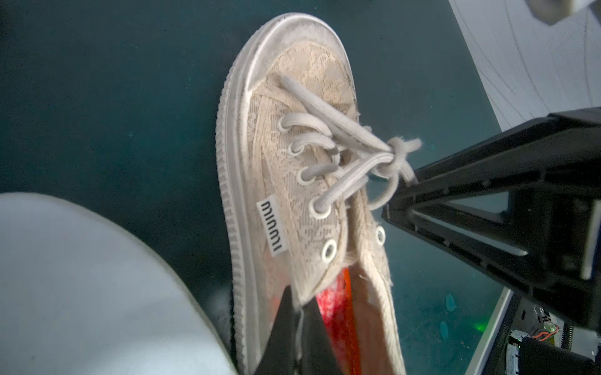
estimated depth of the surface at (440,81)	29.6cm
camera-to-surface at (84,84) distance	11.6cm
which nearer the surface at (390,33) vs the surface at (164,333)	The surface at (164,333)
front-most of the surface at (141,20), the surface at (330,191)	The surface at (330,191)
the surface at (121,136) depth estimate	12.0cm
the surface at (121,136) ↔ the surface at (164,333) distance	10.2cm
